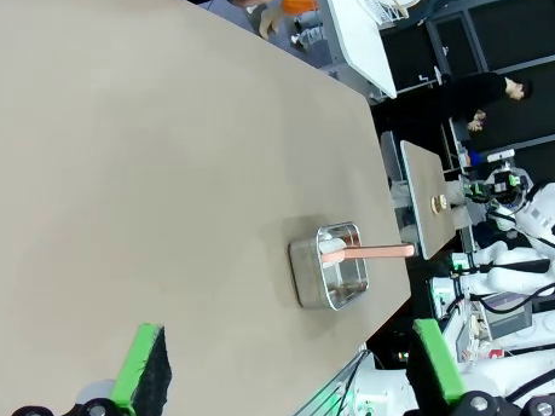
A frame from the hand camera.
Need the closer of the table near column 80, row 156 and point column 411, row 165 to the camera. Pretty sure it's the table near column 80, row 156.
Give the 3D distance separating point column 240, row 315 and the table near column 80, row 156. Round it. I get 27 centimeters.
As seen in the photo, which lies farther from the camera: point column 389, row 237 or point column 240, row 315? The more distant is point column 389, row 237.
Of point column 427, row 333 and point column 169, row 190, which lies nearer to the camera? Looks like point column 427, row 333.
